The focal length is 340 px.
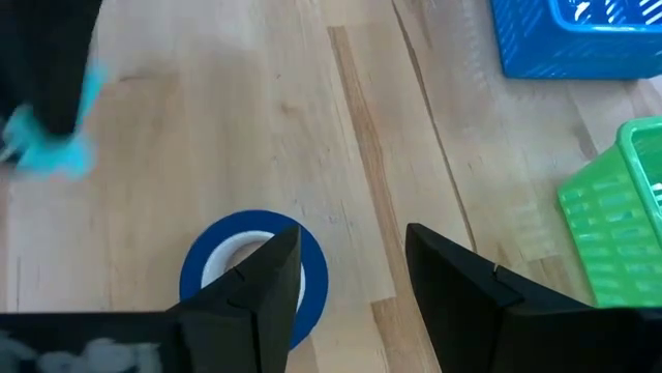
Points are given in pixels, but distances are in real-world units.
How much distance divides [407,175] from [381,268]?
50mm

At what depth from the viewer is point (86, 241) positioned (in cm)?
16.2

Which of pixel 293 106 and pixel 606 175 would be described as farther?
pixel 293 106

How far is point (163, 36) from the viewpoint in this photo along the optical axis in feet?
0.634

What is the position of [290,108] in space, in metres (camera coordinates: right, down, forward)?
(-0.021, -0.042, 0.185)

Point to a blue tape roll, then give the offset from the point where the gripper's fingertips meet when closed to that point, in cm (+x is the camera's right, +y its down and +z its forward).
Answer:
[314, 274], offset (-1.6, 1.8, 3.0)

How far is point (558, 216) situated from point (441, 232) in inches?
2.53

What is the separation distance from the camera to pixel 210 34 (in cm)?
19.5

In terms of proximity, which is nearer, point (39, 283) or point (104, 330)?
point (104, 330)

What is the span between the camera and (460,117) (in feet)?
0.618

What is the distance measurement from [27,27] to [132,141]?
0.082 meters

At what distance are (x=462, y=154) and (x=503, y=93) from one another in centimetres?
4.7

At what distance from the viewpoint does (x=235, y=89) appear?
0.612 feet

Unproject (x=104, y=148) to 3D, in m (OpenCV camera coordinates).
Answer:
(-0.117, -0.019, 0.174)

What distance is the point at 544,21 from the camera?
0.484 feet

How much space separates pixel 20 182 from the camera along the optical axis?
0.549 feet

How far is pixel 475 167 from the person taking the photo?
0.593 ft
